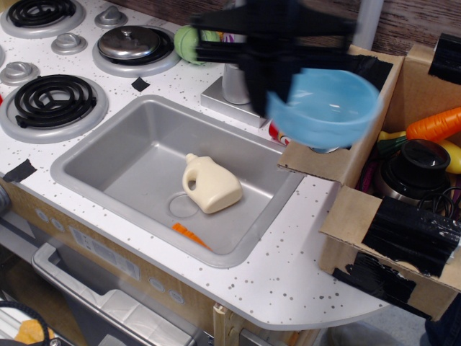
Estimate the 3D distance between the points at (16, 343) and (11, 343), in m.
0.003
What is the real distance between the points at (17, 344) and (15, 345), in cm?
0.1
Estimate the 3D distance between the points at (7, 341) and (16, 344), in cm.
0.6
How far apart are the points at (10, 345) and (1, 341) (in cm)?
0.7
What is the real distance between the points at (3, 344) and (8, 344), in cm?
0.3
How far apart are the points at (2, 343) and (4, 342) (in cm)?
0.1
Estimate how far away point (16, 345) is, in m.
0.261
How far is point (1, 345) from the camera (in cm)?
26.1
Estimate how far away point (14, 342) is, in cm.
26.2
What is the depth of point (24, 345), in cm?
26.1
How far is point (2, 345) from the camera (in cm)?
26.1
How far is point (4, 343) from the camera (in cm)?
26.1
